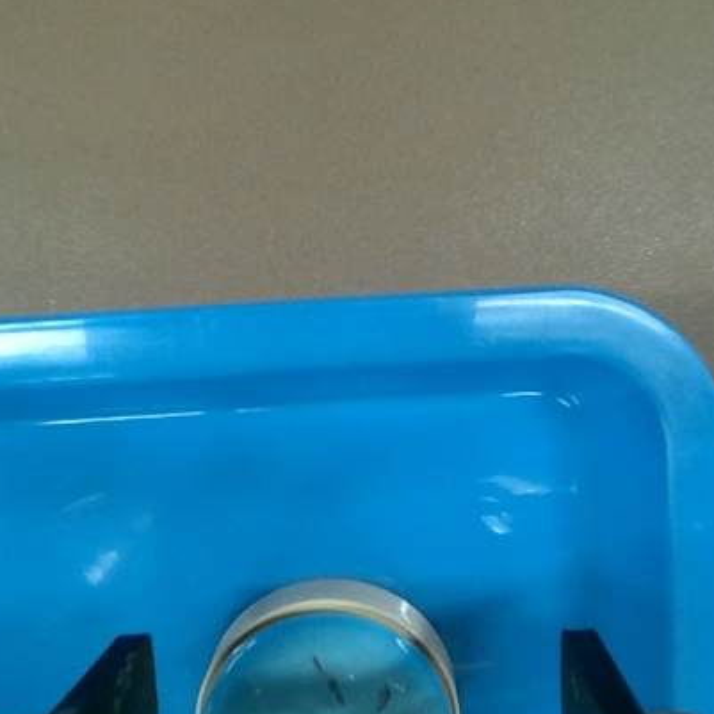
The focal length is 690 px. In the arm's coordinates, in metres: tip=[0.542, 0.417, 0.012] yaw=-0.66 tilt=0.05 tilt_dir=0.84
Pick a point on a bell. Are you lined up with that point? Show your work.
Bell: at (330, 713)
Spot straight below the gripper: (357, 643)
Offset right in the picture: about -0.005 m
Offset up in the picture: about -0.005 m
Picture right, in the arm's axes = (cos(yaw), sin(yaw)) = (cos(-0.66), sin(-0.66)) = (0.790, -0.613)
Picture up, in the arm's axes = (-sin(yaw), cos(yaw)) = (0.613, 0.790)
Move = offset right * picture right + offset up * picture up = -0.005 * (0.790, -0.613) + (-0.005) * (0.613, 0.790) = (-0.007, -0.001) m
New position = tip + move = (0.542, 0.417) + (-0.007, -0.001) = (0.535, 0.416) m
Length of the move = sqrt((-0.007)^2 + (-0.001)^2) = 0.007 m
Lined up (within 0.02 m)? 0.007 < 0.02, so yes
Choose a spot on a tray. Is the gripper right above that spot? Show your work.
Tray: at (693, 479)
Spot straight below the gripper: (357, 643)
Offset right in the picture: about 0.073 m
Offset up in the picture: about 0.041 m
Picture right, in the arm's axes = (cos(yaw), sin(yaw)) = (cos(-0.66), sin(-0.66)) = (0.790, -0.613)
Picture up, in the arm's axes = (-sin(yaw), cos(yaw)) = (0.613, 0.790)
Move = offset right * picture right + offset up * picture up = 0.073 * (0.790, -0.613) + 0.041 * (0.613, 0.790) = (0.083, -0.012) m
New position = tip + move = (0.542, 0.417) + (0.083, -0.012) = (0.625, 0.405) m
Length of the move = sqrt(0.083^2 + (-0.012)^2) = 0.084 m
Lined up (within 0.02 m)? 0.084 >= 0.02, so no
